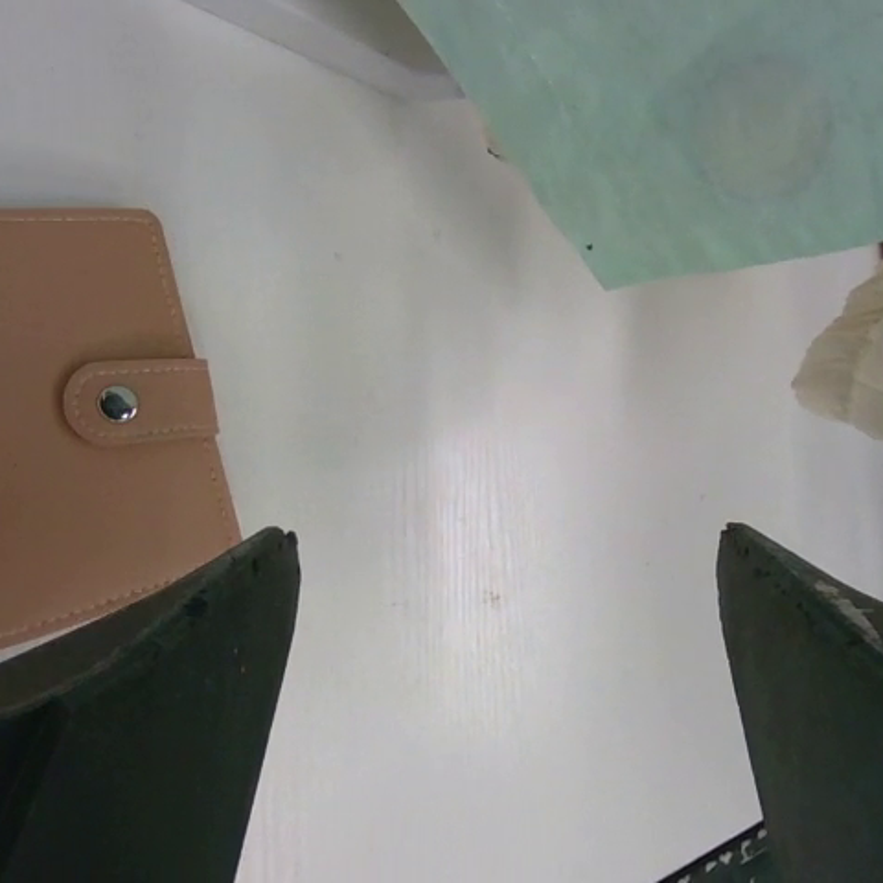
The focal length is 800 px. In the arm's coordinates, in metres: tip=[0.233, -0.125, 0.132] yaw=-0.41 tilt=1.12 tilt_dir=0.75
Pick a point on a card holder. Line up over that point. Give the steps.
Card holder: at (15, 420)
Spot straight below the gripper: (254, 534)
Gap right in the picture ≈ -0.066 m
Gap up in the picture ≈ 0.029 m
Picture right, in the arm's axes = (cos(yaw), sin(yaw)) = (cos(-0.41), sin(-0.41)) = (0.917, -0.399)
Picture up, in the arm's axes = (-sin(yaw), cos(yaw)) = (0.399, 0.917)
Move = gap right · picture right + gap up · picture up = -0.066 · (0.917, -0.399) + 0.029 · (0.399, 0.917) = (-0.049, 0.053) m
Target = tip + move = (0.233, -0.125) + (-0.049, 0.053) = (0.184, -0.072) m
Length of the move = √((-0.049)² + 0.053²) = 0.072 m
Lined up already (within 0.02 m)? 0.072 ≥ 0.02, so no
